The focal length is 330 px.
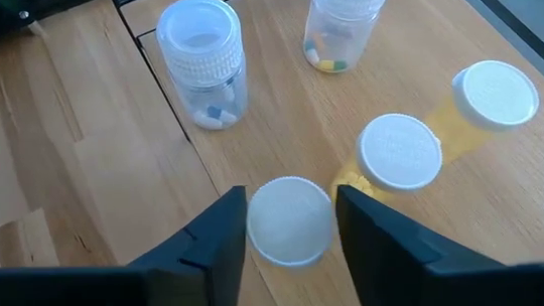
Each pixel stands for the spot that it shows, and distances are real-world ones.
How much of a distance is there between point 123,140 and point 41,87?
114mm

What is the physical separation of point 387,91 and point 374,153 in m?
0.092

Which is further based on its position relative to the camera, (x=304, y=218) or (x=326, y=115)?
(x=326, y=115)

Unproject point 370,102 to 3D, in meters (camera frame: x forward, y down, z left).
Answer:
(0.180, -0.028, -0.054)

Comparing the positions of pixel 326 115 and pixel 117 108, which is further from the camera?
pixel 117 108

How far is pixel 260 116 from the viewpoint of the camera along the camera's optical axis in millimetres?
174

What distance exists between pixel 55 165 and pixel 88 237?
80 millimetres

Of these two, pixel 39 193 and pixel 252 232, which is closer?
pixel 252 232

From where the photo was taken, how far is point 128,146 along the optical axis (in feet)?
1.046

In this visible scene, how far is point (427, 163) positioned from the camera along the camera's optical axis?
10.3 cm

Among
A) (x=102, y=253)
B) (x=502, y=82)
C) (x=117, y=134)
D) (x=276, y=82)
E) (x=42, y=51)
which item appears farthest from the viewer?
(x=42, y=51)

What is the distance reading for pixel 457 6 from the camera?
8.09 inches

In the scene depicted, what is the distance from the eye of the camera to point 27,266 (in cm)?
27.8

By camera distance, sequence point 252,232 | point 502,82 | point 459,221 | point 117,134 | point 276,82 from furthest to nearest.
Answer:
point 117,134
point 276,82
point 459,221
point 502,82
point 252,232

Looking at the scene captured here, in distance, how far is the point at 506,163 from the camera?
0.558 feet

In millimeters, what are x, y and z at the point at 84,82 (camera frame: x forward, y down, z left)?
(342, -76, 202)

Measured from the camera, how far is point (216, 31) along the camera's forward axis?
125 millimetres

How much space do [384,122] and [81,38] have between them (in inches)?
14.90

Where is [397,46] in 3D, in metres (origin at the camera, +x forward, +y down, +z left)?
(0.193, -0.064, -0.075)

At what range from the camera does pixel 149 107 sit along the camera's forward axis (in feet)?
1.097

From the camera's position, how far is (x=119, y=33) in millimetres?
365

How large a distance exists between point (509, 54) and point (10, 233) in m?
0.408

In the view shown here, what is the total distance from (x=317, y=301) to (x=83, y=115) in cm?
30.1
